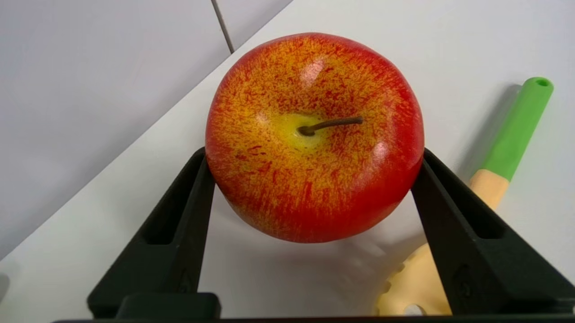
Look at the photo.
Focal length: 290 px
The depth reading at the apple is 9 cm.
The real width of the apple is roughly 7 cm.
